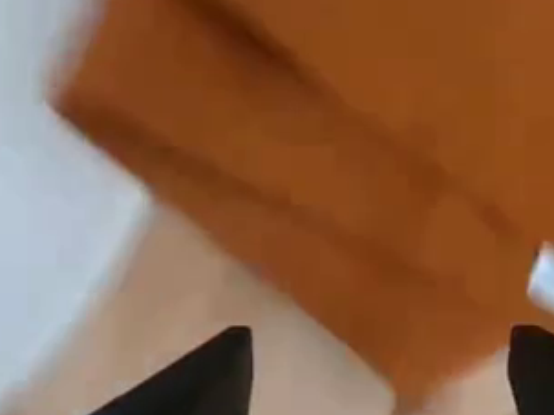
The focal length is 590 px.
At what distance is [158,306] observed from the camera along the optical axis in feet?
0.551

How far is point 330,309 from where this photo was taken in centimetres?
16.9

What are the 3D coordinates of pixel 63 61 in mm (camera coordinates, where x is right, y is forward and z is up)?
(-54, 159, 37)

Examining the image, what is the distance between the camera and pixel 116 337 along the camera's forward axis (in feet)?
0.548

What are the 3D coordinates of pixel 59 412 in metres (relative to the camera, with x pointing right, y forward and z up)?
(-0.060, 0.166, -0.057)

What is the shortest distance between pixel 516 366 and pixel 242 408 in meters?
0.047

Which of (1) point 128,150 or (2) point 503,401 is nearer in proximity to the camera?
(1) point 128,150

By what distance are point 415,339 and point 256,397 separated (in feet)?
0.164

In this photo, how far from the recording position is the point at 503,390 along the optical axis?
0.596ft

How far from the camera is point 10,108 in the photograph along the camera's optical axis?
0.159m

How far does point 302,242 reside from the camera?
166 mm

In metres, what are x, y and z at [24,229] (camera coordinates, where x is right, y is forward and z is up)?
(-0.066, 0.161, -0.006)

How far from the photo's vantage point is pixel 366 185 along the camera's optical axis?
0.542ft

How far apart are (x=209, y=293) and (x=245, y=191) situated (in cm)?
3.1

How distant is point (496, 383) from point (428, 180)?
0.070 metres

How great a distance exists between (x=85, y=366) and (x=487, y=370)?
0.121 meters

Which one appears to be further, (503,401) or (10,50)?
(503,401)

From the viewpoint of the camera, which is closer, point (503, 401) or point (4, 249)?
point (4, 249)

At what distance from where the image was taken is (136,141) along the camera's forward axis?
160mm

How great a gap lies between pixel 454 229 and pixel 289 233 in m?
0.048

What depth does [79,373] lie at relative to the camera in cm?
16.6
